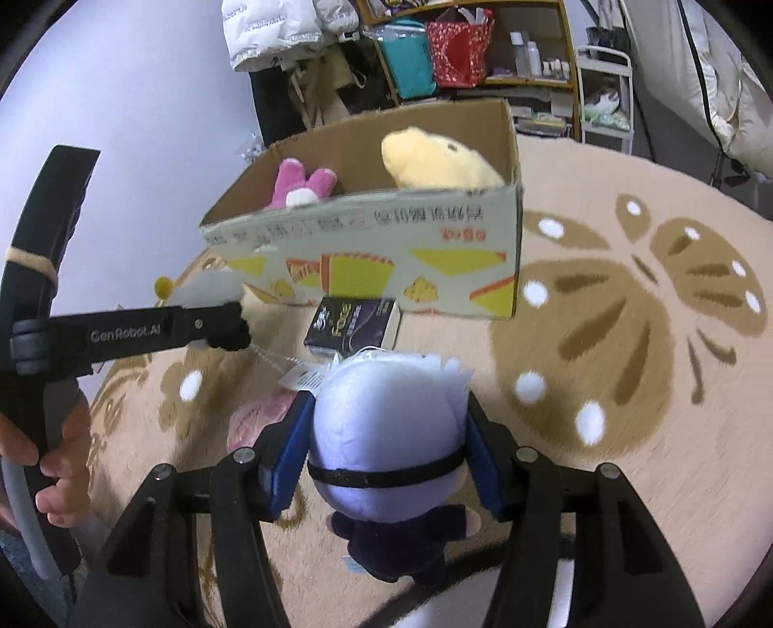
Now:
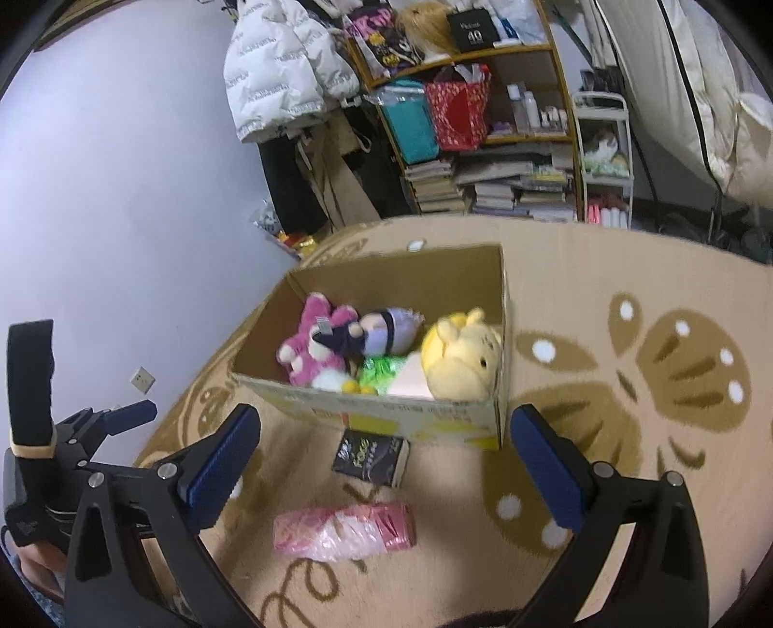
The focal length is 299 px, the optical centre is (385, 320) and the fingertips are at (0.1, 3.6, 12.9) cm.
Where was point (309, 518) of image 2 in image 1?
[271, 405]
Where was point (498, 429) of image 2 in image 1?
[515, 263]
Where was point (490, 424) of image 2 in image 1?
[508, 248]
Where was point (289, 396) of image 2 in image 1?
[260, 245]
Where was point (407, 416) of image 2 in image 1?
[404, 238]
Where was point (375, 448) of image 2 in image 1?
[359, 312]
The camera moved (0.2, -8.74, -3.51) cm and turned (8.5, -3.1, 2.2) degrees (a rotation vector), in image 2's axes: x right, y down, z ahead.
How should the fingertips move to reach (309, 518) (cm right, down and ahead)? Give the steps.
Match in image 1: (271, 405)
Lens distortion: too large to triangulate
Depth by eye: about 21.7 cm
Right of the camera: about -6.7 cm
Down from the camera: about 17.6 cm
Offset = (right, down, depth) - fingertips = (-6.7, 17.6, 21.7) - (0.1, 3.6, 12.9) = (-6.8, 14.0, 8.8) cm
Between the fingers? no
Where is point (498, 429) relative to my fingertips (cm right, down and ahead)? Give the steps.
Match in image 1: (515, 263)
Lens distortion: too large to triangulate
Depth by eye: about 18.5 cm
Right of the camera: about 7.8 cm
Down from the camera: about 7.5 cm
Offset = (right, down, depth) - fingertips = (7.8, 7.5, 18.5) - (0.1, 3.6, 12.9) = (7.7, 3.9, 5.6) cm
Between the fingers? no
